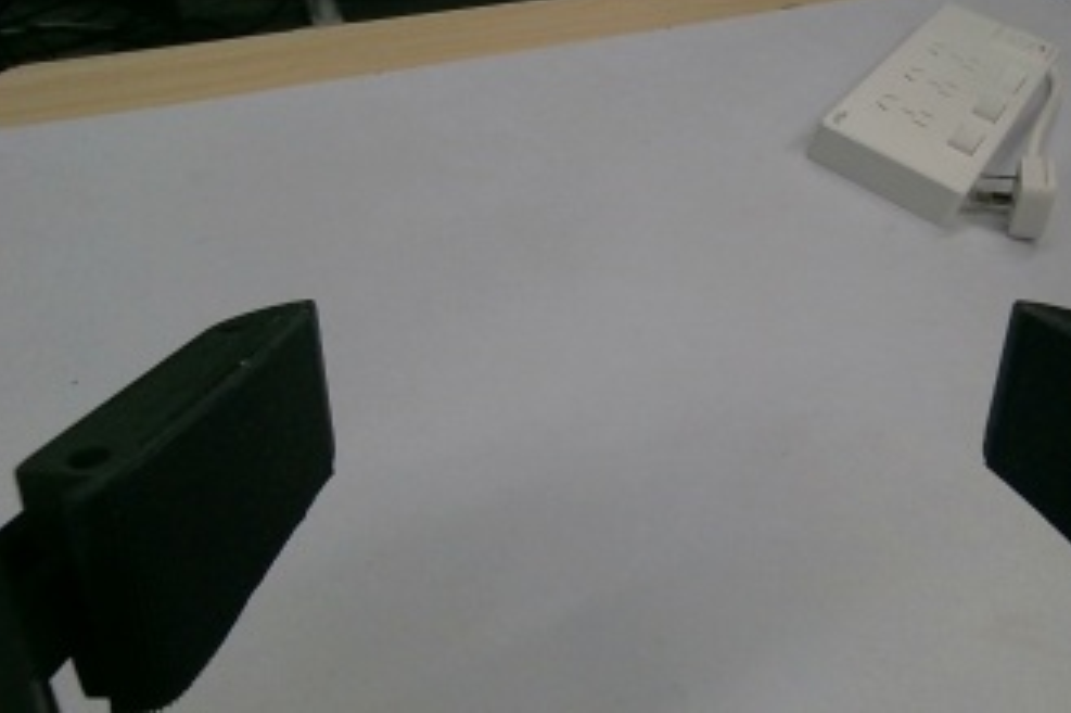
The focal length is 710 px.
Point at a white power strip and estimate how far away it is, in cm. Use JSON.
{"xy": [913, 135], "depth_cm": 39.3}
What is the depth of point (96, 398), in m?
0.253
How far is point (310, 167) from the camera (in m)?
0.348
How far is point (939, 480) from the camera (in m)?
0.278
